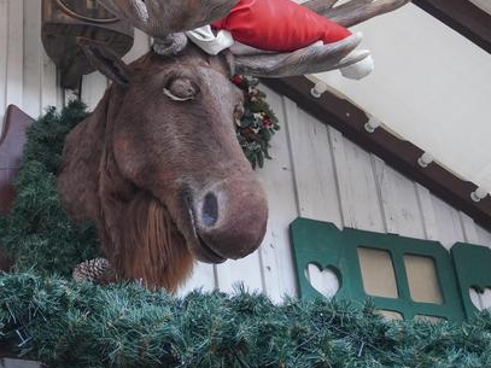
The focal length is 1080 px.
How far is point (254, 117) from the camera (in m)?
3.613
